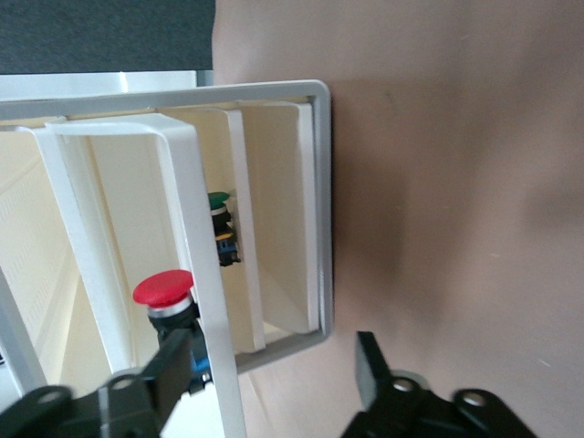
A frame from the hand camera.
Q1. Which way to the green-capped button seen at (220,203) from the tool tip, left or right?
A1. left

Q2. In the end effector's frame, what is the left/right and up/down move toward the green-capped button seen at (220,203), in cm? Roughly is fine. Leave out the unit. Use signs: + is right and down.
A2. [-7, -6]

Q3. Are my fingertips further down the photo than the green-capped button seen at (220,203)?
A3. yes

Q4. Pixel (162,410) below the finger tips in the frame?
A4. yes

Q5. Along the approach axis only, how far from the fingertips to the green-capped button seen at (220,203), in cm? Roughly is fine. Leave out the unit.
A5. 22

